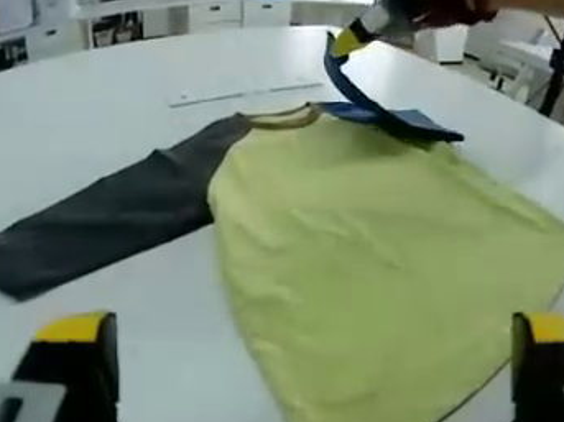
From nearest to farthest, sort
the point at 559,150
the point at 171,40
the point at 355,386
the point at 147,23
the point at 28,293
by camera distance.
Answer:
the point at 355,386 → the point at 28,293 → the point at 559,150 → the point at 171,40 → the point at 147,23

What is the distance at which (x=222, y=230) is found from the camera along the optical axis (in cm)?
30.3

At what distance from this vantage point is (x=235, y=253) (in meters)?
0.284

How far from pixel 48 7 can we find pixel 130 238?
2.328 m

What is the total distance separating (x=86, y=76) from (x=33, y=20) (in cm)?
178.9

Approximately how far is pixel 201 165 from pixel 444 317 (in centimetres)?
28.7

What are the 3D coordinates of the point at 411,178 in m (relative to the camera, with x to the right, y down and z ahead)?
(0.149, -0.036, 0.379)

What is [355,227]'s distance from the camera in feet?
1.027

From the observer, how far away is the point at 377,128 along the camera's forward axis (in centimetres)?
46.5

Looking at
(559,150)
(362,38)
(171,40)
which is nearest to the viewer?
(362,38)

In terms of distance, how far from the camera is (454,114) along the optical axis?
551 millimetres

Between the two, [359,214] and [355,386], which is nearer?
[355,386]

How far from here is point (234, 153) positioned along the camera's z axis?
39.7 centimetres

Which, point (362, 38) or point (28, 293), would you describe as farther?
point (362, 38)

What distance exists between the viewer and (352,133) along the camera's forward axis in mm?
451

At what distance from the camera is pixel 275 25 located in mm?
2357

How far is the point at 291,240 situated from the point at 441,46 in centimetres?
444.5

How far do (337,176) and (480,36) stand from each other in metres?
5.009

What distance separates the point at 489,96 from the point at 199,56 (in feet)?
2.293

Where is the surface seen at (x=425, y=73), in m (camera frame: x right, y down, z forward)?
(0.350, -0.336, 0.753)

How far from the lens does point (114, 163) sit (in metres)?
0.386

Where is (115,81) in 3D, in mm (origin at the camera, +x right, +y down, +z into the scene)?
(-354, -260, 631)

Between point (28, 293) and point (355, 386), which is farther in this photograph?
point (28, 293)
